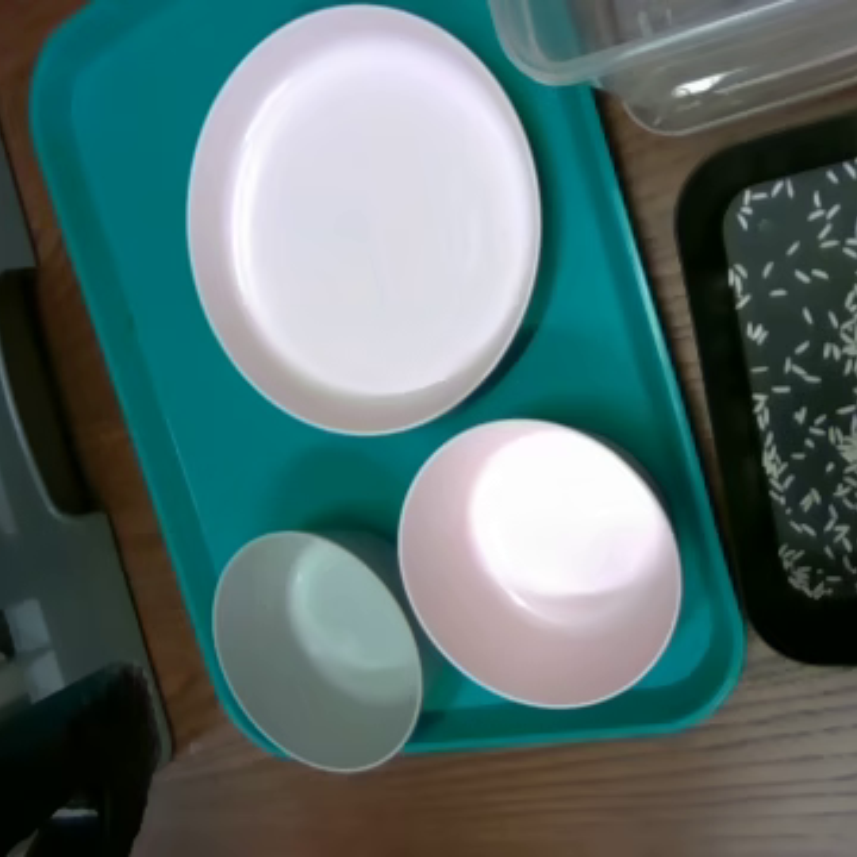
### The white bowl @ [536, 546] width?
0.123 meters.

### What's the distance to the white bowl @ [536, 546] from the camera position?
0.350 meters.

